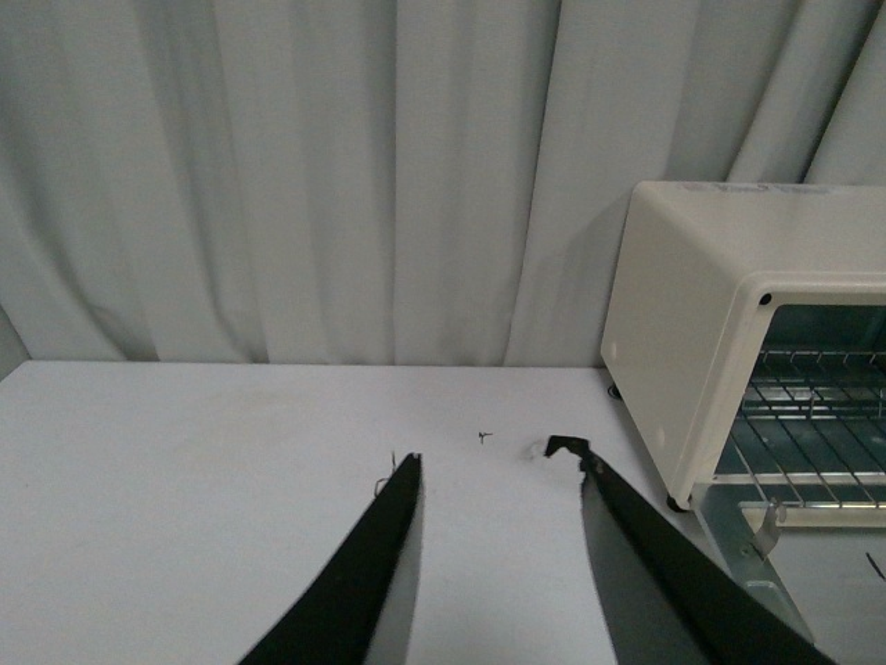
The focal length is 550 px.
lateral move to align with the oven located at (692, 319) (millimeters; use signs: + is right): 159
distance camera to the oven located at (692, 319) (millimeters): 368
